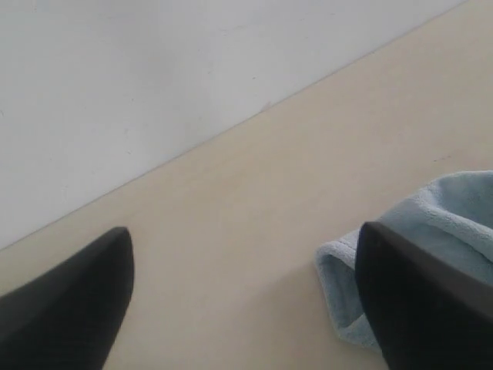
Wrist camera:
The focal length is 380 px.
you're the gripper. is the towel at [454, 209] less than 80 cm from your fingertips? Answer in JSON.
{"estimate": true}

